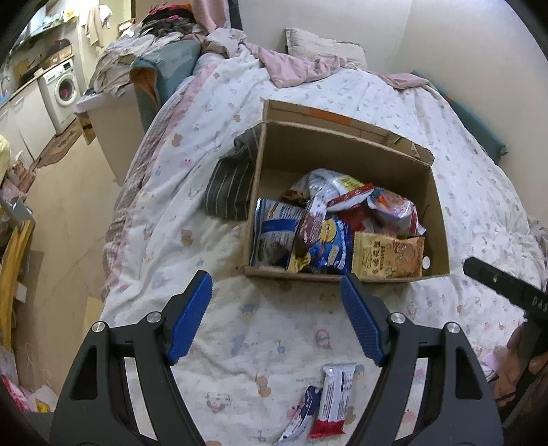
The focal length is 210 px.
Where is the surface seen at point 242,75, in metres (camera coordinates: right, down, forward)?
(-0.104, -0.456, 0.550)

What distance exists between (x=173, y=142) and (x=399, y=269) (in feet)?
1.40

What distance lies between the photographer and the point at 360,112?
0.60m

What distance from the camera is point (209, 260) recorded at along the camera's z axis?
27.3 centimetres

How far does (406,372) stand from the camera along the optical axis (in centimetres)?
4.3

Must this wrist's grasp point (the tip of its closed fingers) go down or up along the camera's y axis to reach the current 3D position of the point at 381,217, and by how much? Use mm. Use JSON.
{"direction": "up", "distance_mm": 39}

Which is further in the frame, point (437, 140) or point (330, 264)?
point (437, 140)

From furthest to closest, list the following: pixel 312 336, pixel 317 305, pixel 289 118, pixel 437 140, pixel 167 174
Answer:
pixel 437 140, pixel 289 118, pixel 167 174, pixel 317 305, pixel 312 336

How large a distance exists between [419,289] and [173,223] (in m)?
0.42

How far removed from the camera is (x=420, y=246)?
0.801ft

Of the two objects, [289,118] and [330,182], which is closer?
[330,182]

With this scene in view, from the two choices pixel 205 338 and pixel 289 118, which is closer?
pixel 205 338

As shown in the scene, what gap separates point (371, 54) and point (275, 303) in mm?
1882

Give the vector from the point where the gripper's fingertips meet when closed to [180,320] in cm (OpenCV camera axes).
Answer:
(-3.8, 0.5, -5.9)

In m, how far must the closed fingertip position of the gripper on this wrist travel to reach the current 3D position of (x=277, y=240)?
0.12

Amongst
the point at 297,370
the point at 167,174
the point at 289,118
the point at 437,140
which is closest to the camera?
the point at 297,370

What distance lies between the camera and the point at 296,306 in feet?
0.83

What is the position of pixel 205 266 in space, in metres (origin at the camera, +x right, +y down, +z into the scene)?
(-0.094, 0.061, 0.267)

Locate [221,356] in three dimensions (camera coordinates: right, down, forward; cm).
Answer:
(-6.2, 15.8, 20.3)

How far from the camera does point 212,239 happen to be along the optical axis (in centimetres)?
30.0

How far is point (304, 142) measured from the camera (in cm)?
27.9

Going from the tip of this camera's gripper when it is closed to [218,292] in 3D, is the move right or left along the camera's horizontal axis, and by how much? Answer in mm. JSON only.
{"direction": "left", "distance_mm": 71}

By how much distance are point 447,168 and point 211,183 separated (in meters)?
0.71

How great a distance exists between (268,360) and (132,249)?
0.26 m

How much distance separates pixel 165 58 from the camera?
12.40 inches

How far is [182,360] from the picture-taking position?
0.640 ft

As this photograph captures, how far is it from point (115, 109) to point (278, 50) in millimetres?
1217
